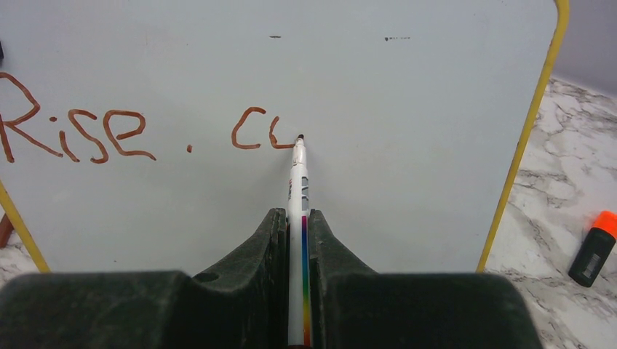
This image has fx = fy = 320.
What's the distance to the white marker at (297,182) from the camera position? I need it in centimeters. 14.9 centimeters.
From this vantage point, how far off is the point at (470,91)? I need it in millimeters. 191 millimeters.
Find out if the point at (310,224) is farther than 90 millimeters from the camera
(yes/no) Yes.
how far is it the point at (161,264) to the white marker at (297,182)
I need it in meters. 0.143 meters.
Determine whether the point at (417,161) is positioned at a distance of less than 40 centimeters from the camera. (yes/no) Yes.
